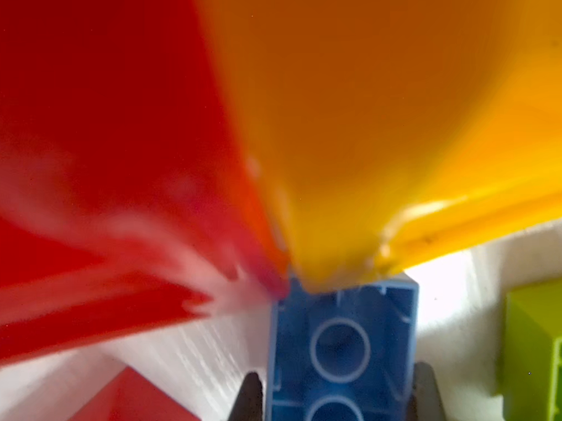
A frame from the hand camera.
* **point (505, 278) depth estimate (inches):** 4.6
* **sensor-to-point (417, 415) distance (inches):** 2.8
* **dist point (510, 243) to point (516, 345) (inches):** 1.1
* **camera-to-point (458, 291) distance (inches):** 4.6
* **depth at point (510, 243) (inches):** 4.4
* **range to point (516, 345) (inches):** 4.5
* **farther one between point (415, 298) and point (425, 300):** point (425, 300)
